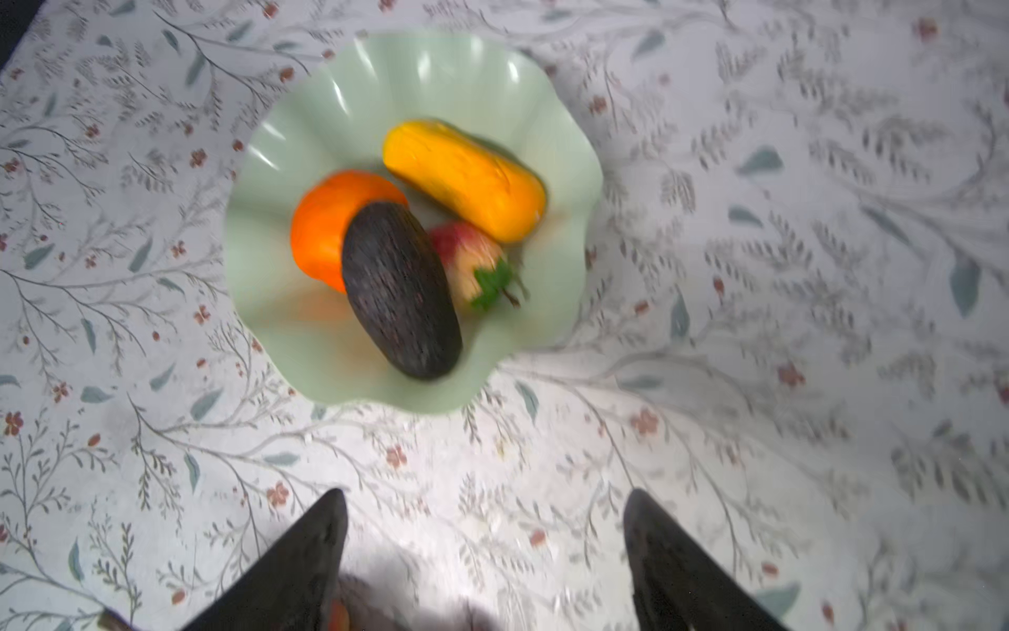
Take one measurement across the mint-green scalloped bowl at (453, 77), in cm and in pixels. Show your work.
Real span ≈ 21.1 cm
Edges: (254, 334), (566, 110)
Span in pixels = √((566 - 254)² + (334 - 110)²) = 384 px
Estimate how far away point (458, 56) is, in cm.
22.7
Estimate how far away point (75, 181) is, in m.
0.329
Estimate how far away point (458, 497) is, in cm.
22.8
